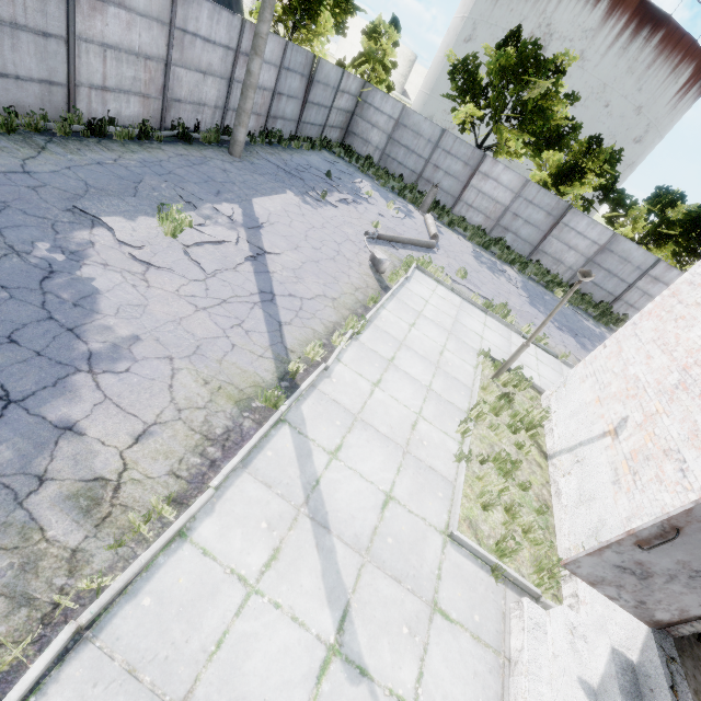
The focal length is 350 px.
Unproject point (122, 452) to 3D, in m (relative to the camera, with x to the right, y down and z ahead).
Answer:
(-2.64, 1.18, 4.05)

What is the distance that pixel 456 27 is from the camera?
244ft

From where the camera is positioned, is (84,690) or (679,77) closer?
(84,690)

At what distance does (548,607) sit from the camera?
16.1 ft

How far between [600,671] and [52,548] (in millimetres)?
5820

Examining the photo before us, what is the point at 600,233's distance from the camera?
66.7 ft

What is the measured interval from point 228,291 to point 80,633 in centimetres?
542

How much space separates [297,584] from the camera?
12.7 feet

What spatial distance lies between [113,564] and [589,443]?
25.2 feet

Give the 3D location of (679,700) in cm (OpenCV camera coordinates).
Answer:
(328, 349, 349)

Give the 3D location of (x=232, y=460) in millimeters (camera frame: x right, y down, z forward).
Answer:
(-1480, 1384, 4406)

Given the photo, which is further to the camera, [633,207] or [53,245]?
[633,207]

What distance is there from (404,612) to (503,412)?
5.25 meters

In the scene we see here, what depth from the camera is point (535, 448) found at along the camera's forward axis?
304 inches

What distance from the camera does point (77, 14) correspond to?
8.06m

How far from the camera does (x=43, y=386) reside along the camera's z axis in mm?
4207

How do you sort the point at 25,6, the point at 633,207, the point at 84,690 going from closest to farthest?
the point at 84,690, the point at 25,6, the point at 633,207

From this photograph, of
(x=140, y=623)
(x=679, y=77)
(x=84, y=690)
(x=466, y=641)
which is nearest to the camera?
(x=84, y=690)

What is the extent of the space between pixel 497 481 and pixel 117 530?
5.50m

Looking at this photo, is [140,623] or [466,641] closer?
[140,623]

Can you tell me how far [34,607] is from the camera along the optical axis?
292cm

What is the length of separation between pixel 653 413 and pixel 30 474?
857 centimetres

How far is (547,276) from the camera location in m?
21.3
